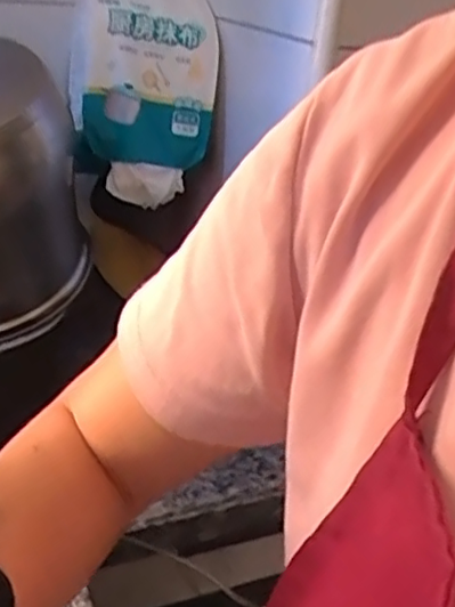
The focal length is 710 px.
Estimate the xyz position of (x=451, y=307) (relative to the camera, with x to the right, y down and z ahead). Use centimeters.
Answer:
(6.3, 0.1, 20.4)

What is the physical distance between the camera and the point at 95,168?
0.844 metres

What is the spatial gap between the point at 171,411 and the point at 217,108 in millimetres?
537

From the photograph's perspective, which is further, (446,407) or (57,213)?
(57,213)

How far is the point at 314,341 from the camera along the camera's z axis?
25.2 cm

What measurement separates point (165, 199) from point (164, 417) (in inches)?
19.01

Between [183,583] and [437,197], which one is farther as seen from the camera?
[183,583]

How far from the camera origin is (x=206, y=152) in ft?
2.601

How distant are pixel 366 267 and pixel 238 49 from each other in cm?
60.6

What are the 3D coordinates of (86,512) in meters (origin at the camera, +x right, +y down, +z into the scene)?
(-0.071, 0.105, 0.353)

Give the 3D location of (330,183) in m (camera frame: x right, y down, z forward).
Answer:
(0.035, -0.042, 0.248)

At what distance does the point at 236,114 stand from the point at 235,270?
55.2 cm

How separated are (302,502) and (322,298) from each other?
0.079m

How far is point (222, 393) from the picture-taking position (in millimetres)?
307

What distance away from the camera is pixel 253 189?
0.898 ft

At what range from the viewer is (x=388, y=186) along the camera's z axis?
0.237 meters

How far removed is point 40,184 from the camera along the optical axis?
60.3cm

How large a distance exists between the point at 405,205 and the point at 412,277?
0.97 inches

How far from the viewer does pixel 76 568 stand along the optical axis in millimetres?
347

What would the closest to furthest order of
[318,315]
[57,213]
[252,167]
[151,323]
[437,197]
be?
[437,197]
[318,315]
[252,167]
[151,323]
[57,213]

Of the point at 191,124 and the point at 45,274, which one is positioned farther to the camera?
the point at 191,124

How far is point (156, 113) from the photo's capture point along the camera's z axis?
2.462 feet

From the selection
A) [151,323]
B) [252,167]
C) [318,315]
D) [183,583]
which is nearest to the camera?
[318,315]
